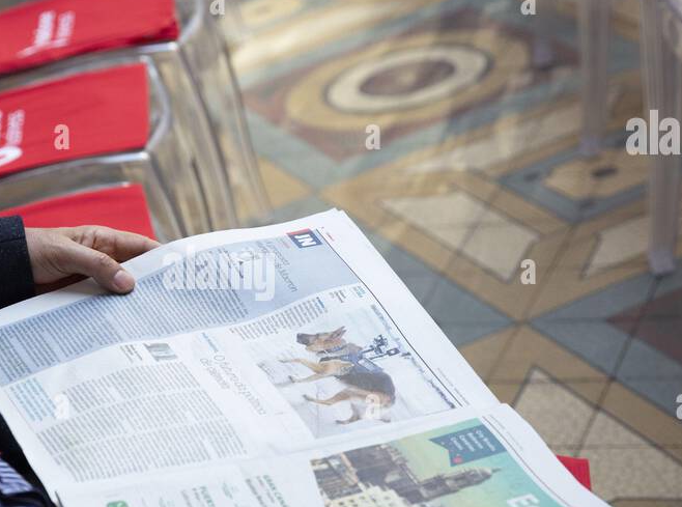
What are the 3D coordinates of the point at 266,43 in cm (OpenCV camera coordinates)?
(-18, -51, 347)

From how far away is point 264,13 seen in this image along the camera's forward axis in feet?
12.0

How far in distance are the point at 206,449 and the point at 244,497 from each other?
5cm

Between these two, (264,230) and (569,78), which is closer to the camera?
(264,230)

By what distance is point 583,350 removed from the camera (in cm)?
211

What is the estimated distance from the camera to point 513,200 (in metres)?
2.57

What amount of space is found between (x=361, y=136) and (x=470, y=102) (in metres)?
0.24

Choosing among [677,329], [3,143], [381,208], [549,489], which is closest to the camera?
[549,489]

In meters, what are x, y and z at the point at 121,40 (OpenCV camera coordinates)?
(-0.32, -0.31, 2.05)

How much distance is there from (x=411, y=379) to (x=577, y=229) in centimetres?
150

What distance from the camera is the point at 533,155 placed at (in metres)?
2.72

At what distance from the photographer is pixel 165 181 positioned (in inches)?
69.8

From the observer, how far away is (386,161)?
9.18 feet

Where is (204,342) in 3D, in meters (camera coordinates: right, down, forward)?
(-0.10, 0.06, 1.03)

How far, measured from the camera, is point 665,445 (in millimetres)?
1892

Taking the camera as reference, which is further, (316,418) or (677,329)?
(677,329)

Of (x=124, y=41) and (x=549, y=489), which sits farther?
(x=124, y=41)

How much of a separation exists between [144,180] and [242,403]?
0.81m

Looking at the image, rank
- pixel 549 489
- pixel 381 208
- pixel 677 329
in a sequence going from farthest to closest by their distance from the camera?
pixel 381 208
pixel 677 329
pixel 549 489

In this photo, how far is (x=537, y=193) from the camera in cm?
258

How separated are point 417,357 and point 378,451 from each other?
0.11m

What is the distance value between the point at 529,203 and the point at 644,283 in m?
0.35

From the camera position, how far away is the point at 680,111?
2294 millimetres
